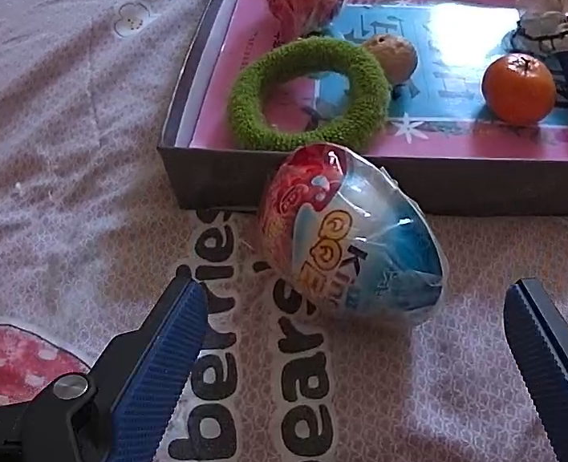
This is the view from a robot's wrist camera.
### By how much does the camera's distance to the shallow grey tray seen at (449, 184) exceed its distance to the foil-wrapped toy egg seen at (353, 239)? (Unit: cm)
The depth gap between the foil-wrapped toy egg seen at (353, 239) and the farther shallow grey tray seen at (449, 184) is 5 centimetres.

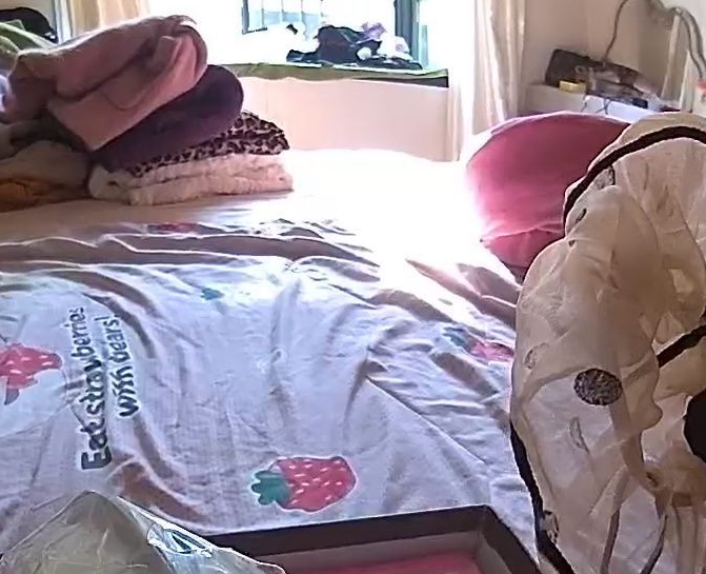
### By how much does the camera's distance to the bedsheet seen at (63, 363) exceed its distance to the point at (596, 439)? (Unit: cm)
The depth gap between the point at (596, 439) and the farther bedsheet seen at (63, 363) is 41 centimetres.

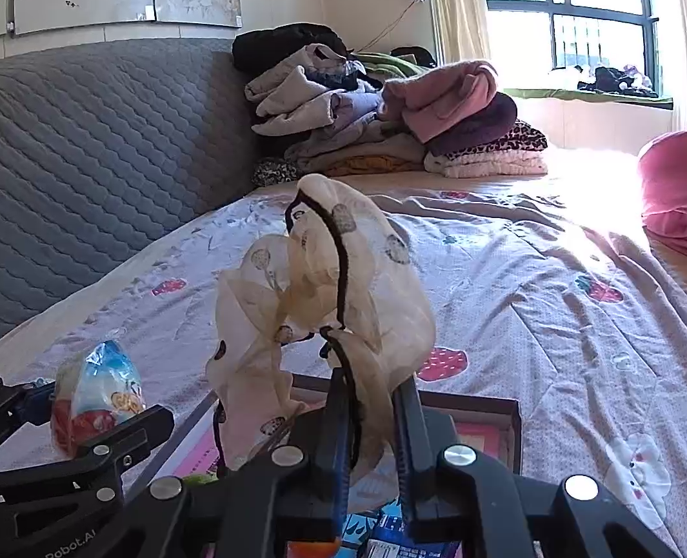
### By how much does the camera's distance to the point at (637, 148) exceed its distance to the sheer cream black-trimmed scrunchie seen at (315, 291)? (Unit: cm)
The depth gap between the sheer cream black-trimmed scrunchie seen at (315, 291) and the farther point at (637, 148) is 198 centimetres.

